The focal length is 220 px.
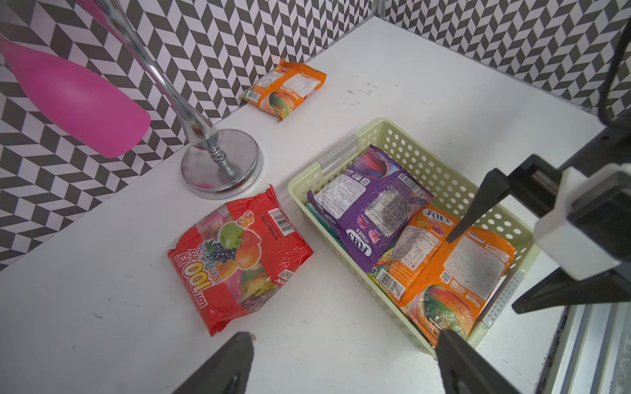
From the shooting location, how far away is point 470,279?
0.902 feet

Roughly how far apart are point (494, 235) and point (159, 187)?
0.570 meters

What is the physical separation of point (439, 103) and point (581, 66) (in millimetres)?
347

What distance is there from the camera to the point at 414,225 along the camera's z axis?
0.321 meters

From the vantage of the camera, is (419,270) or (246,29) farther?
(246,29)

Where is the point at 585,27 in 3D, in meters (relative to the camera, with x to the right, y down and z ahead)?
(0.550, -0.371, 0.479)

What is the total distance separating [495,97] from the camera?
20.38 inches

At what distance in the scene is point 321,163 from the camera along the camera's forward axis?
0.358 m

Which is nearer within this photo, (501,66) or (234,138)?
(234,138)

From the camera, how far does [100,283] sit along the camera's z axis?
34.8 centimetres

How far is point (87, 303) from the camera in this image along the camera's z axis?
1.102 feet

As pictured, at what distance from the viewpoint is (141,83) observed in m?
0.383

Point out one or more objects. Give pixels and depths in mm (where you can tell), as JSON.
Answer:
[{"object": "pale green basket", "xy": [372, 126], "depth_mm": 381}, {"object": "hanging pink glass", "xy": [75, 102]}, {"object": "chrome stand", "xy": [222, 167], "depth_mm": 412}, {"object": "red fruit-printed bag", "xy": [239, 260], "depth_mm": 306}, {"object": "purple candy packet", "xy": [369, 204], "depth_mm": 321}]

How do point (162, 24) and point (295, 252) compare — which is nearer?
point (295, 252)

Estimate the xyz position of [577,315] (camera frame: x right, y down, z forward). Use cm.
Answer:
(35.6, 14.5, 31.7)

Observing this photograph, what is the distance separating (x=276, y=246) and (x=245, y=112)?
0.343 m

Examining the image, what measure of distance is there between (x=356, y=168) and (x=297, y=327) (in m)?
0.240

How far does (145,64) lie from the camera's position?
0.275 metres
